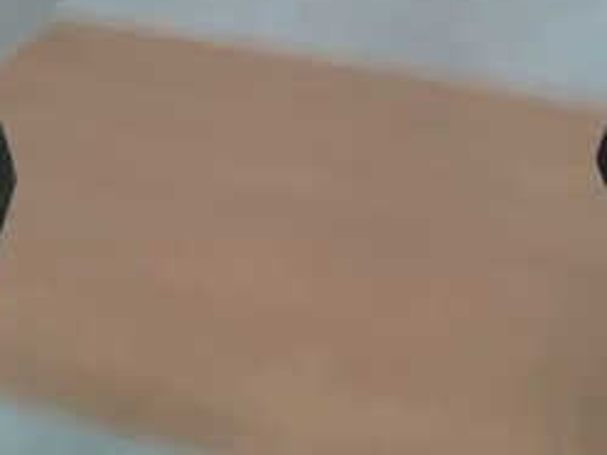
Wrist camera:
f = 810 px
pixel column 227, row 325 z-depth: 57.2 centimeters
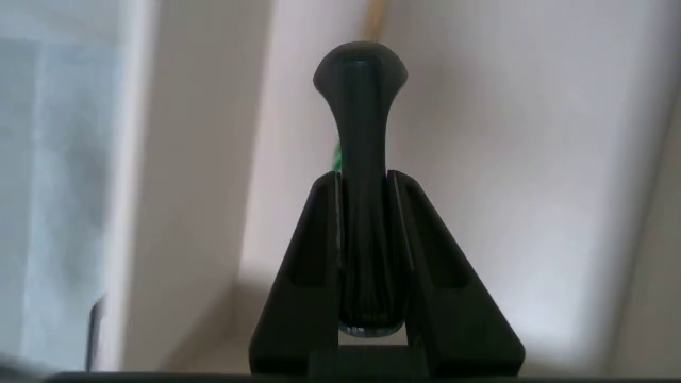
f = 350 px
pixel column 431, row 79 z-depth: 29.6 centimeters
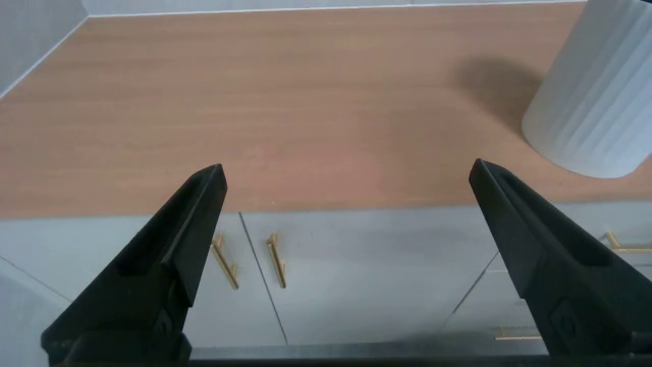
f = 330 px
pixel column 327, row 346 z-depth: 108.7 centimeters
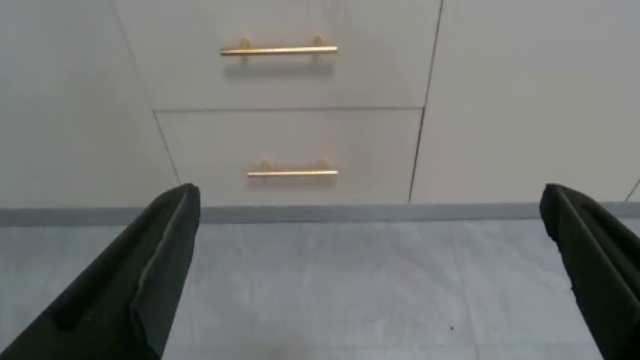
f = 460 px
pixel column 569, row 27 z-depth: 60.1 centimeters
